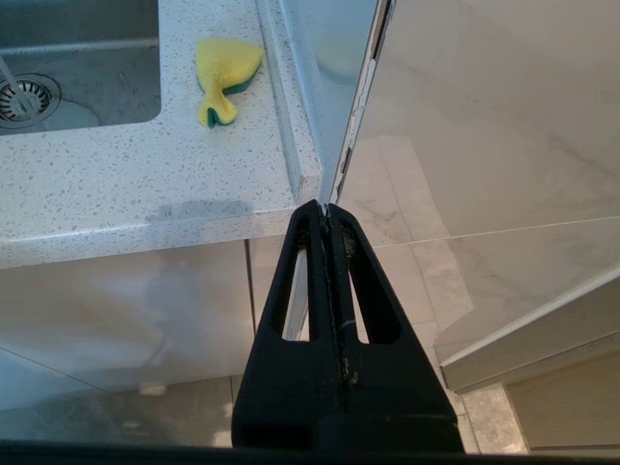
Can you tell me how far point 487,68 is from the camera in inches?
7.77

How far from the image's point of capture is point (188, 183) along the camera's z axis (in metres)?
0.320

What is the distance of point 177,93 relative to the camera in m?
0.360

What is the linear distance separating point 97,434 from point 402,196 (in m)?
1.003

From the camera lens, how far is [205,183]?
321 mm

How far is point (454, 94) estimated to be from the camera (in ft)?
0.684

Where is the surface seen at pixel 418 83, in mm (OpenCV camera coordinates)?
(50, -69, 197)

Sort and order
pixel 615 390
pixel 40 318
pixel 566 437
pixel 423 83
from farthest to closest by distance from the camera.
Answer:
1. pixel 566 437
2. pixel 615 390
3. pixel 40 318
4. pixel 423 83

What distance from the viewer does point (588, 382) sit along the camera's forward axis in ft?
2.694

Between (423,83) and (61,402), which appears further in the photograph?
(61,402)

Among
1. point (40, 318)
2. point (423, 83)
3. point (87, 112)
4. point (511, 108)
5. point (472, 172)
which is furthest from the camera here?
point (87, 112)

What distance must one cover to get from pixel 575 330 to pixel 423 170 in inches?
25.01

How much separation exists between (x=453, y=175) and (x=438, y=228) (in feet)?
0.278

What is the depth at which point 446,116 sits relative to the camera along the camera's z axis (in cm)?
22.3

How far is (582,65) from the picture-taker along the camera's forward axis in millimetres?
208

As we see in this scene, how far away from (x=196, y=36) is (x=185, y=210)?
19.2 cm

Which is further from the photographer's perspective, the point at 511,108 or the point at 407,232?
the point at 407,232

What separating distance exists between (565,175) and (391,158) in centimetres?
15.0

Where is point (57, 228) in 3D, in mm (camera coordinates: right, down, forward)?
(-185, -3, 291)

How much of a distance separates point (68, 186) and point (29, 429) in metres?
0.934

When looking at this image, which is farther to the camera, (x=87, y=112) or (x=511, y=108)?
(x=87, y=112)

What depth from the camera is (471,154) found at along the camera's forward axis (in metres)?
0.261

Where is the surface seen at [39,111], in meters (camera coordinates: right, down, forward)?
(-0.402, -0.180, 0.588)
